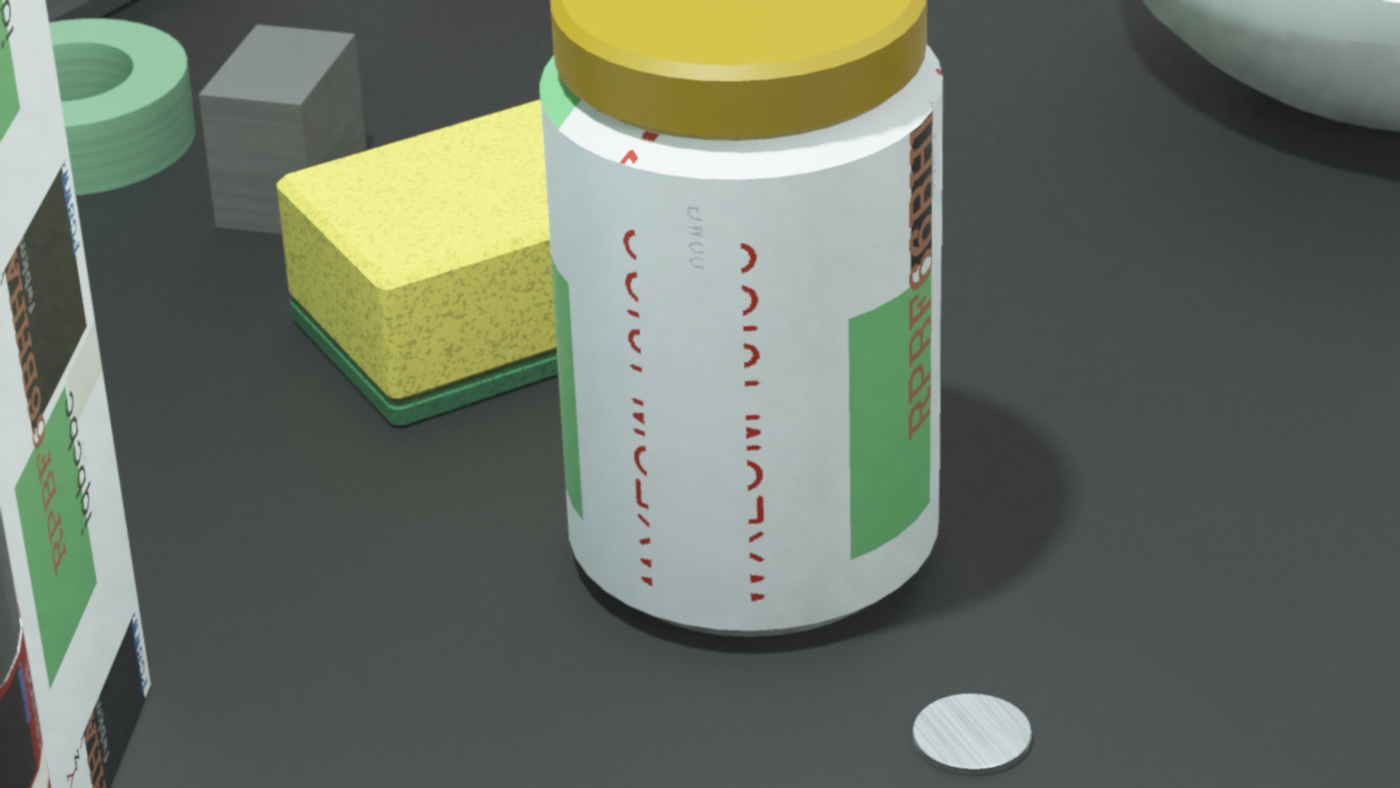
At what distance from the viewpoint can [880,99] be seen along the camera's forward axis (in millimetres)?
595

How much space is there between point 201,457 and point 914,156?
18.9 centimetres

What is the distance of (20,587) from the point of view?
560 millimetres

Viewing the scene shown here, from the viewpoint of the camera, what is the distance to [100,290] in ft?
2.527

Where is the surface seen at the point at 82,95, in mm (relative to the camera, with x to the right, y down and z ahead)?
(-157, -76, 844)

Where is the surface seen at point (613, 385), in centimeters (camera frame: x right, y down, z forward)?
(-1.6, -0.2, 62.4)

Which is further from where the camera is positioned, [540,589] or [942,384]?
[942,384]

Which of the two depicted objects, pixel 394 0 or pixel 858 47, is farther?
pixel 394 0

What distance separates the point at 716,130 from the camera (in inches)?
23.10

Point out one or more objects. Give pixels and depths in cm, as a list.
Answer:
- jar (746, 302): 60.2 cm

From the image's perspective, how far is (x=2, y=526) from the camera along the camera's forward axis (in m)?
0.473

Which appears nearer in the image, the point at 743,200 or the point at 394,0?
the point at 743,200

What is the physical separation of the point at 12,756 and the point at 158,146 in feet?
1.171

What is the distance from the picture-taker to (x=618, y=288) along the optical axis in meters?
0.610

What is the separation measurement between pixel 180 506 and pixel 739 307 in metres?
0.154

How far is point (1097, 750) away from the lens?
0.618 metres

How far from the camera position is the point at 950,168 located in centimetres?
80.6

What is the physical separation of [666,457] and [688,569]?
0.083 feet
